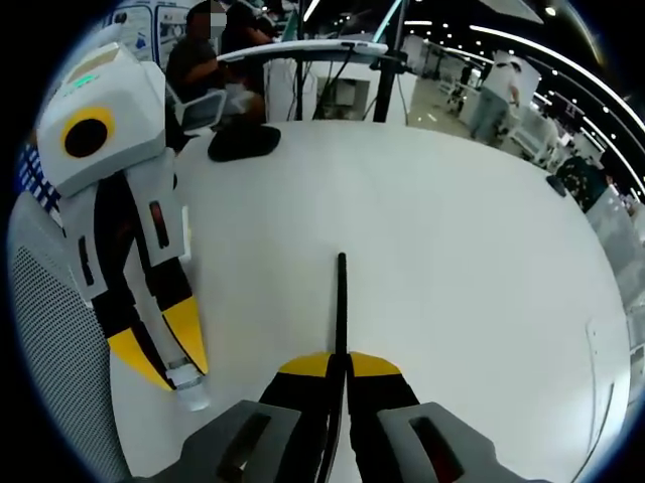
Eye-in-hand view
| point (416, 109) depth (inches) | 107.8 |
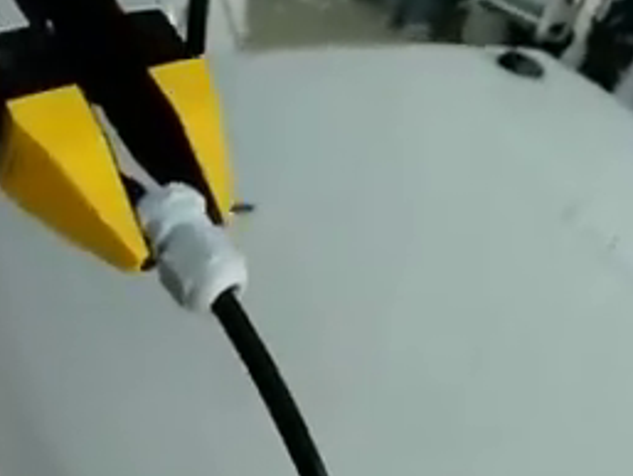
| point (235, 218) depth (inches) | 16.9 |
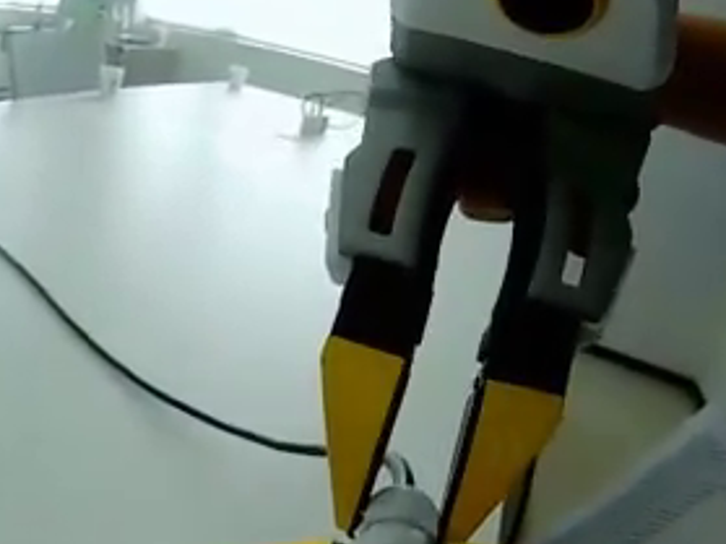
| point (368, 488) depth (inches) | 5.2 |
